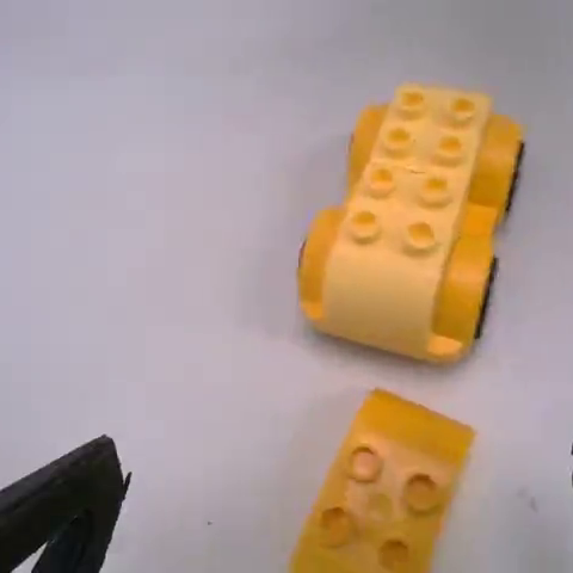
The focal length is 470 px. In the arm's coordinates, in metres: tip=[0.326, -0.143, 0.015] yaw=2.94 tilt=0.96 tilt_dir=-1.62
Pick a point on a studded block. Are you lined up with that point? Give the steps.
Studded block: at (381, 494)
Where the gripper would land if lowered straight down: (374, 478)
Offset right in the image ≈ 0.001 m
Offset up in the image ≈ -0.005 m
Image right, in the arm's axes = (cos(yaw), sin(yaw)) = (cos(2.94), sin(2.94)) = (-0.980, 0.200)
Image up, in the arm's axes = (-sin(yaw), cos(yaw)) = (-0.200, -0.980)
Move = offset right × image right + offset up × image up = 0.001 × (-0.980, 0.200) + (-0.005) × (-0.200, -0.980) = (0.000, 0.005) m
New position = tip + move = (0.326, -0.143) + (0.000, 0.005) = (0.326, -0.138) m
Distance to move = √(0.000² + 0.005²) = 0.005 m
Lined up (within 0.02 m)? 0.005 < 0.02, so yes
